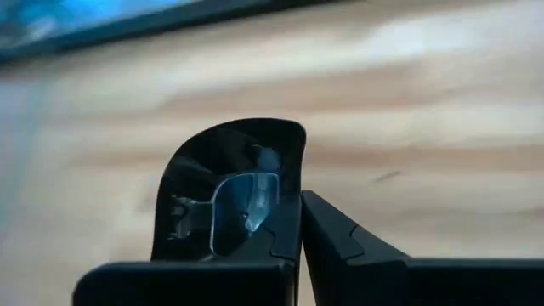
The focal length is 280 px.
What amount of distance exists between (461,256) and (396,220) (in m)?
0.04

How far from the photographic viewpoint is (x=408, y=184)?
179 millimetres

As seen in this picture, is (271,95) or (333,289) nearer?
(333,289)

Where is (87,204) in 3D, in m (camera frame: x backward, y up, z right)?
(-0.268, -0.049, -0.186)

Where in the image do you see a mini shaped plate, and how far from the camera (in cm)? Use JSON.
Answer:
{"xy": [227, 191], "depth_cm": 12.5}

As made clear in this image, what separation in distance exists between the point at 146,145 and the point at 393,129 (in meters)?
0.22

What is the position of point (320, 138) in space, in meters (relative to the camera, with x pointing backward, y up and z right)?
(-0.207, 0.012, 0.032)

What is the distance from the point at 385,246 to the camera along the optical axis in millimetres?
63

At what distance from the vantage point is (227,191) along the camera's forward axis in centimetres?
12.5

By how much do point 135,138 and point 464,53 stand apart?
0.933ft

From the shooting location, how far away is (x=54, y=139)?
12.18 inches

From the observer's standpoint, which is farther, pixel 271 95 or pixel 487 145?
pixel 271 95

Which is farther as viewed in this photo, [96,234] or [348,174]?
[96,234]

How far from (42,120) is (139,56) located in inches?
5.87

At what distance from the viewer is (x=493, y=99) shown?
174 mm

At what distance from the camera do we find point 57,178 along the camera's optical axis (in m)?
0.29

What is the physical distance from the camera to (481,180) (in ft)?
0.54

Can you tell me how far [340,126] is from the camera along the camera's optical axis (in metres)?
0.20
